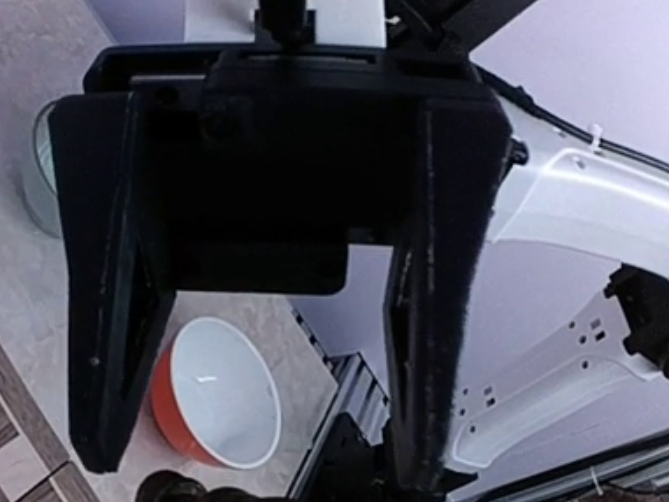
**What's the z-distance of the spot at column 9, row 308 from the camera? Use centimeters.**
Approximately 36.7 centimeters.

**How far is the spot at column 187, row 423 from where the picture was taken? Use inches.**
Looks like 15.2 inches.

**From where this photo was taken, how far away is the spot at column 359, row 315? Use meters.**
Somewhere near 0.765 meters.

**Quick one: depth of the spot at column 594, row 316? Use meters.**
0.435 meters.

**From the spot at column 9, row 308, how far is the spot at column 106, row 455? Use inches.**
About 12.5 inches.

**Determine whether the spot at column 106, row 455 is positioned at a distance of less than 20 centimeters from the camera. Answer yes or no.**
Yes.

